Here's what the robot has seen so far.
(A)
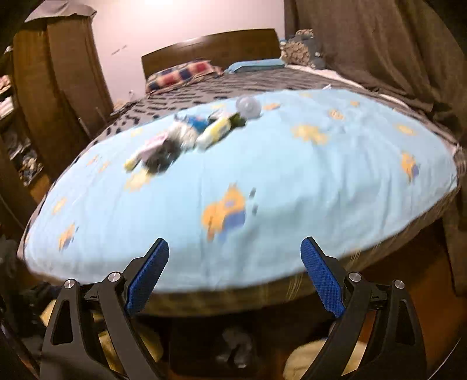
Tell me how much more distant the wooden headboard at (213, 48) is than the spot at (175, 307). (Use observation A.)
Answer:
The wooden headboard at (213, 48) is 1210 millimetres farther back.
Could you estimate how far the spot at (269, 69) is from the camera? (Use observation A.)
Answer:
1313 millimetres, roughly.
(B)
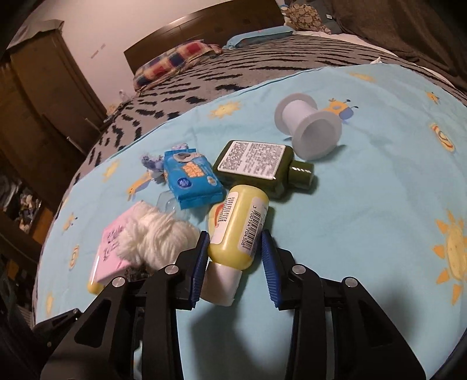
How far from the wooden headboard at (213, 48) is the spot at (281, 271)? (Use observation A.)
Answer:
Approximately 2014 millimetres.
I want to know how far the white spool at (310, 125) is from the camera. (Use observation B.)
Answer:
123 millimetres.
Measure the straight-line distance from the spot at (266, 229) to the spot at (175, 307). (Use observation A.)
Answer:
165 millimetres
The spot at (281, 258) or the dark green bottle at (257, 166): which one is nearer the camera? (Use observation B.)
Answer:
Pretty sure it's the spot at (281, 258).
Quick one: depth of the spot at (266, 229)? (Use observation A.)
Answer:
170 millimetres or so.
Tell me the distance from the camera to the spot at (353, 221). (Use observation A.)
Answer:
165 millimetres, roughly.
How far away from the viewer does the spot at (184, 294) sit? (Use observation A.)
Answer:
It's 177 millimetres away.
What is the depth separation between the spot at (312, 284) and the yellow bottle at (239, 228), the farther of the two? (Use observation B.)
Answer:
Just about 42 millimetres.
